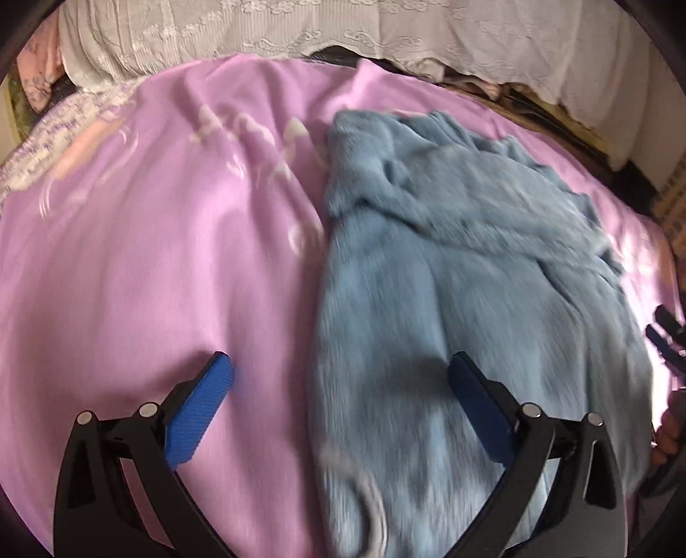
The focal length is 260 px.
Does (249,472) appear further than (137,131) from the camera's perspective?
No

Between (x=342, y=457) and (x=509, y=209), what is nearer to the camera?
(x=342, y=457)

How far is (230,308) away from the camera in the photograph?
0.123 meters

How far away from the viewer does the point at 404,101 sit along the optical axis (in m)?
0.316

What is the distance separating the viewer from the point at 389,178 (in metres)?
0.176

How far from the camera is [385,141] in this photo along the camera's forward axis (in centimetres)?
20.4

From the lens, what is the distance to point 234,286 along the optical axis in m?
0.130

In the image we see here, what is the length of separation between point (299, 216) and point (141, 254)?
0.329 ft

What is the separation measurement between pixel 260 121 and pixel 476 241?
0.755 feet

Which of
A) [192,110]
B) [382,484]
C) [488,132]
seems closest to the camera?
[382,484]

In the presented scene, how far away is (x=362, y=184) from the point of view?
153mm

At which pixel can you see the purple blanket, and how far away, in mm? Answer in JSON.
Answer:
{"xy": [150, 256], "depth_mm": 122}

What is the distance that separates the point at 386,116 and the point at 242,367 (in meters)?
0.260

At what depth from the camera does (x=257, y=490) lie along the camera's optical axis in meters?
0.082

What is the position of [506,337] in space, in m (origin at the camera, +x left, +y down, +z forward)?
(-0.090, 0.029, 0.120)

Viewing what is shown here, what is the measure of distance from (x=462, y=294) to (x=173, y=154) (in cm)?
24.9

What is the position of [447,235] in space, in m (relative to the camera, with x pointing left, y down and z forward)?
(-0.068, -0.030, 0.156)

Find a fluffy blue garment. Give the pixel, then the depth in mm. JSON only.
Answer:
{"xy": [472, 278], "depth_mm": 141}

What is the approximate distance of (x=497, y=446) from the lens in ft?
0.201
